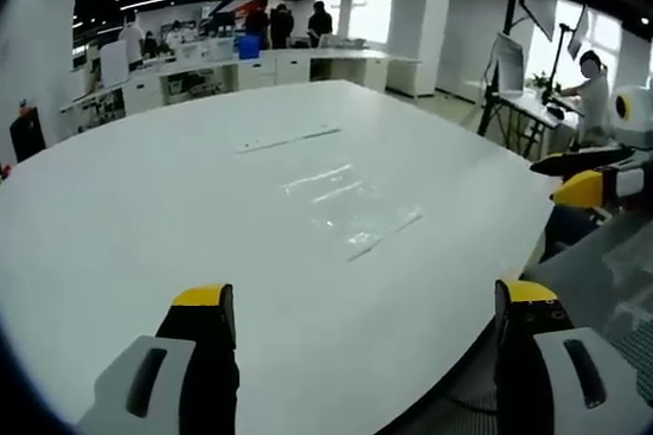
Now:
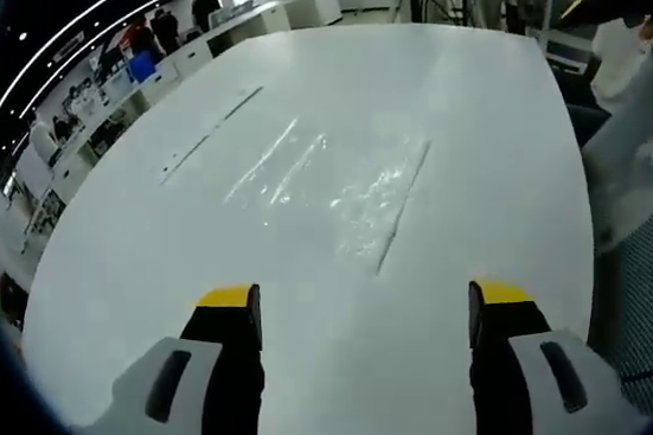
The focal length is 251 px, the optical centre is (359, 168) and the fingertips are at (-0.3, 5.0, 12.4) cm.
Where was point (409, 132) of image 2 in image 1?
[418, 206]
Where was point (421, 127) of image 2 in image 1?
[425, 207]
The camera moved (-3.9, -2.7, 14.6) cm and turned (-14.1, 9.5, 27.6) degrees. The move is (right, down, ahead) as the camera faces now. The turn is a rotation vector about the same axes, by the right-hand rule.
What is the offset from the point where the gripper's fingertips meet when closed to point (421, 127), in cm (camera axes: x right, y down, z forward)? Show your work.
Same point in image 1: (425, 207)
Lens distortion: small
Corrected for the turn = (425, 207) rotated by (14.1, -9.5, -27.6) degrees = (379, 122)
Parallax in x = 379 - 421 = -42 px
Pixels from centre = 379 - 359 = 20 px
Depth = (focal length * move right - pixels from centre * move ahead) / parallax = (251 * (-3.9) - 20 * 14.6) / (-42) = (-978.9 - 292) / (-42) = -1270.9 / (-42) = 30.3 cm
Right of the camera ≈ 7.7 cm
Down from the camera ≈ -5.0 cm
From the fingertips = (right, down, depth) - fingertips = (7.7, -5.0, 30.3) - (-0.3, 5.0, 12.4) = (8.0, -10.0, 17.9) cm
Between the fingers? no
